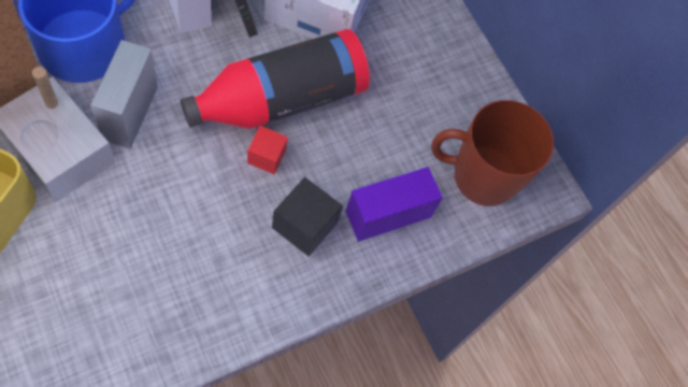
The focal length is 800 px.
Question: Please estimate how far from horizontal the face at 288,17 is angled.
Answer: 90 deg

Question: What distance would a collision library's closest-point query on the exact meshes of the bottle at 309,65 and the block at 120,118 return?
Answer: 3.6 cm

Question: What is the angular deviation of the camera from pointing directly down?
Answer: 25 deg

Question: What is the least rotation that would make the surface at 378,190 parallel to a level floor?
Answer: 0 deg

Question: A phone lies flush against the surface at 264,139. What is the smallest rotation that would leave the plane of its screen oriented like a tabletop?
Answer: 0 deg

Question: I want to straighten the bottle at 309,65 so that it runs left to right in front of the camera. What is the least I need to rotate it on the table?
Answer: 24 deg

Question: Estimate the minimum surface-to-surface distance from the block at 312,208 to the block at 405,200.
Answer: 1.2 cm

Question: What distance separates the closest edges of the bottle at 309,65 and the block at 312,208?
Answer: 7.6 cm

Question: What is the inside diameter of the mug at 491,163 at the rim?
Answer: 8.0 cm

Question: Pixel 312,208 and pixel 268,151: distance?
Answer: 8.1 cm

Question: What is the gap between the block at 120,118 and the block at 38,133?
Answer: 0.4 cm

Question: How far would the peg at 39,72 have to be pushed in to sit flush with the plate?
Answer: 5.6 cm

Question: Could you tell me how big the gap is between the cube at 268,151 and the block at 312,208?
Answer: 3.5 cm

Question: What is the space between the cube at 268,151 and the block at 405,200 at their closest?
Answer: 8.2 cm

